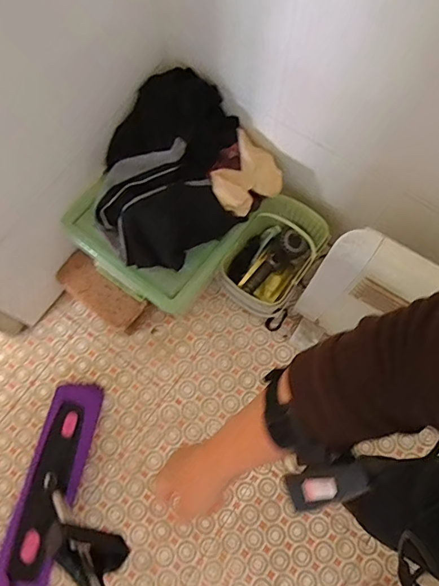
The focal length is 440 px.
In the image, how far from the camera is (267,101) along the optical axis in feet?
3.204

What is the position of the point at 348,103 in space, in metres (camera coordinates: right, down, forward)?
(0.256, -0.377, 0.876)

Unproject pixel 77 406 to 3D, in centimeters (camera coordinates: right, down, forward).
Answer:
(-37.1, 29.6, 114.7)

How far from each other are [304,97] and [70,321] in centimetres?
84.1

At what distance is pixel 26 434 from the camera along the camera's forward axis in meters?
1.161

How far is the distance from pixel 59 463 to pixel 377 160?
1029 mm

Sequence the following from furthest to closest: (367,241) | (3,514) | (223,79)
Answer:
(3,514), (223,79), (367,241)

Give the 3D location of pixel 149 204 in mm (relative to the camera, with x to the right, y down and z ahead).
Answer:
(-150, -190, 943)

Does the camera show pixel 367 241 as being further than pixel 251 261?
No

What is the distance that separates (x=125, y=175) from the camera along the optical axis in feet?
3.151

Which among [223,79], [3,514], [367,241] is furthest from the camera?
[3,514]

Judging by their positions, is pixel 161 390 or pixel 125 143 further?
pixel 161 390

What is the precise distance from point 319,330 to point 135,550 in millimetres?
718

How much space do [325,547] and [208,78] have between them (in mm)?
1164

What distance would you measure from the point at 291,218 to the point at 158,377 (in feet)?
1.833

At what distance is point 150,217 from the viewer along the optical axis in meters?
0.946

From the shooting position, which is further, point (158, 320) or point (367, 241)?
point (158, 320)

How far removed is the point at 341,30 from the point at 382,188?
37.1cm

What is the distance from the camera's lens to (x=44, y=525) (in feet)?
3.313

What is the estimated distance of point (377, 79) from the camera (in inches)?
31.46

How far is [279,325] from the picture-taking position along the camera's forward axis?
1.252m

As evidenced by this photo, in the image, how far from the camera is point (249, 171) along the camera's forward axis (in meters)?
1.048

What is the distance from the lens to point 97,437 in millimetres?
1157
